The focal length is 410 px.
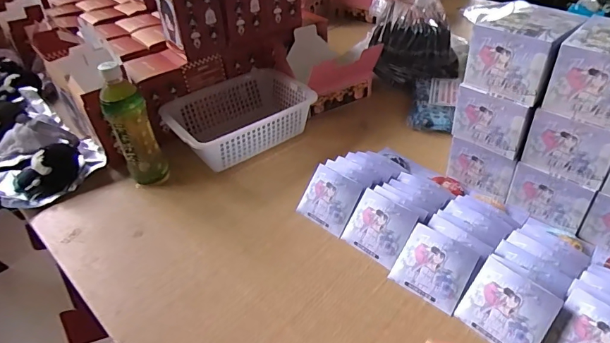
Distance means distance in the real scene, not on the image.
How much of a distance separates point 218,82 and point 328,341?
22.16 inches

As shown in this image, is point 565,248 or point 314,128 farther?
point 314,128

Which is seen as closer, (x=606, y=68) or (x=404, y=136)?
(x=606, y=68)

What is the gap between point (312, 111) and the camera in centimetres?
86.7

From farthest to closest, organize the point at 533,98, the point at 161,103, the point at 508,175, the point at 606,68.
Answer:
1. the point at 161,103
2. the point at 508,175
3. the point at 533,98
4. the point at 606,68

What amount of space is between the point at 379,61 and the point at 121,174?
578 mm

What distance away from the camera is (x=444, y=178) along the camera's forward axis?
2.239 feet

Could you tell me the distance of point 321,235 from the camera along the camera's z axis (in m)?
0.62

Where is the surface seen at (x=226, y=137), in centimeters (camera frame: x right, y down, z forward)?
(-13.1, -5.6, 69.9)

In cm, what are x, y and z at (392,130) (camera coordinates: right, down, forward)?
(18.0, -8.3, 83.8)

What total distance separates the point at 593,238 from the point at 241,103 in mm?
667

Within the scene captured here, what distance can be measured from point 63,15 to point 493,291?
1.17 m

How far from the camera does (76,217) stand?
709 mm

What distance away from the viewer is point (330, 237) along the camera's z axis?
621 mm

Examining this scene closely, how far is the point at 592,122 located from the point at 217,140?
1.770 feet

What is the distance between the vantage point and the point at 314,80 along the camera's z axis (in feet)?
2.61

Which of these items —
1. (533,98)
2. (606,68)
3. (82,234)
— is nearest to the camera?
(606,68)

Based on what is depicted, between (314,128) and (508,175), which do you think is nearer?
(508,175)

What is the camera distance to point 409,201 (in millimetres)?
592

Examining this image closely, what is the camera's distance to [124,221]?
694 mm

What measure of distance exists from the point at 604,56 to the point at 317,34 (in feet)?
1.93

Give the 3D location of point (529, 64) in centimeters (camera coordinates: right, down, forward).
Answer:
(28.6, -13.6, 50.9)

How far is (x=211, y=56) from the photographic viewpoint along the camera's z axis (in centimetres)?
81.4
